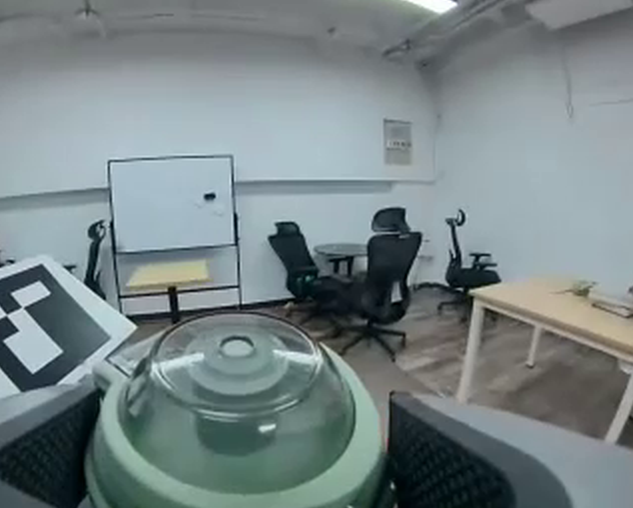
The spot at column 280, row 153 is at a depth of 322 cm.
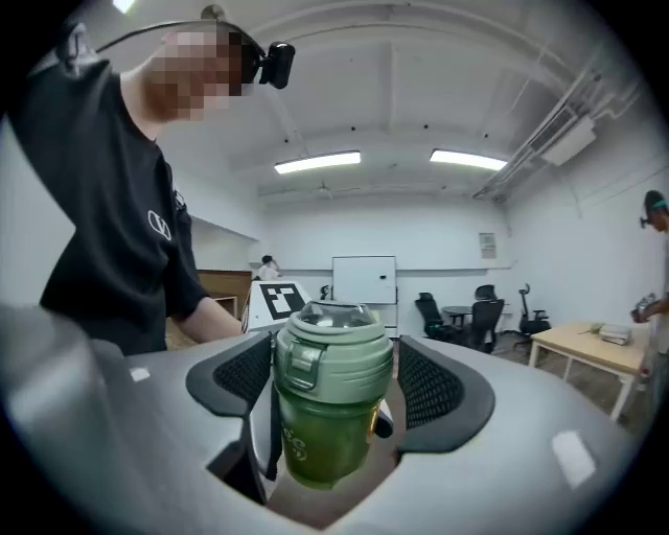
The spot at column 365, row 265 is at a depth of 302 cm.
